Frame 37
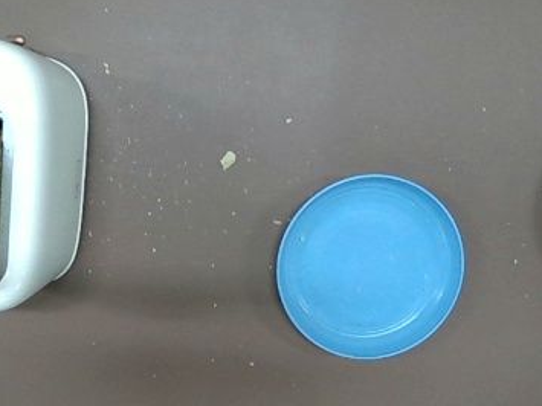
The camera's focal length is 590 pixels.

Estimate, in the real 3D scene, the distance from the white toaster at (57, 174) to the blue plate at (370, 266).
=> about 339 mm
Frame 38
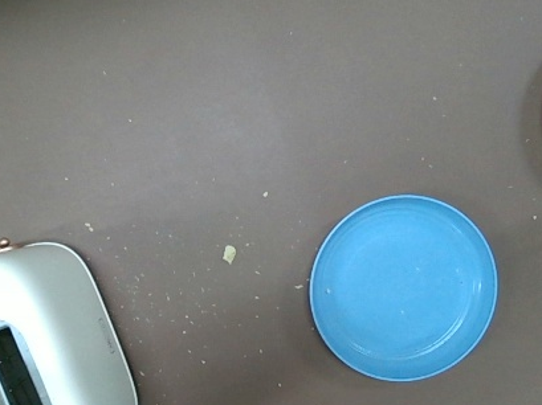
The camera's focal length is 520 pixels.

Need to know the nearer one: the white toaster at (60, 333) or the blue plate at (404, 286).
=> the white toaster
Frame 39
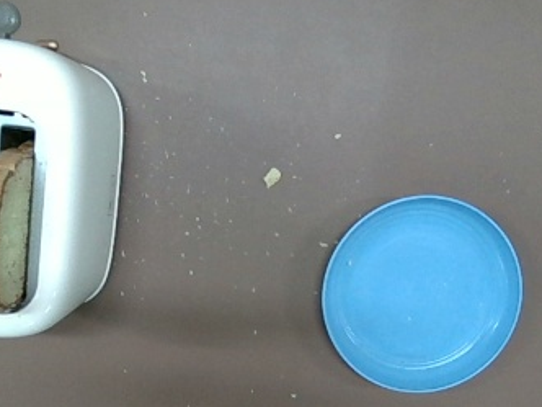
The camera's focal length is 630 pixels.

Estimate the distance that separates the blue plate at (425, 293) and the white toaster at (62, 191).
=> about 367 mm
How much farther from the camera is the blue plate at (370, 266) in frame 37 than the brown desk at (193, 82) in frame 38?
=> 93 mm
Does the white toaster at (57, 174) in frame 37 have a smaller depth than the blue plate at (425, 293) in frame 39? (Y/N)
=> Y
